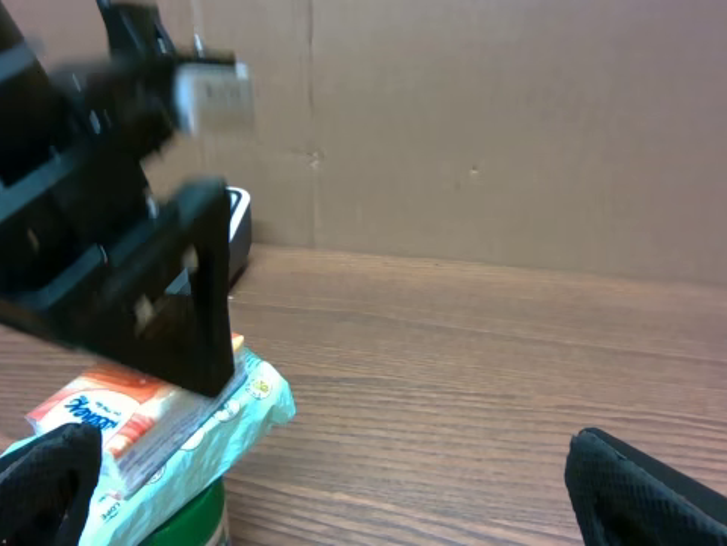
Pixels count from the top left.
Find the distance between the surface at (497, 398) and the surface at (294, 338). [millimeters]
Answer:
186
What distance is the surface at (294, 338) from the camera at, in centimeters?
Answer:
45.9
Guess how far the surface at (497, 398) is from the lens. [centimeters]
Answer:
39.4
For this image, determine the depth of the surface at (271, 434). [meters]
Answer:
0.348
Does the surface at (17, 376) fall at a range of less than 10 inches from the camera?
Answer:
no
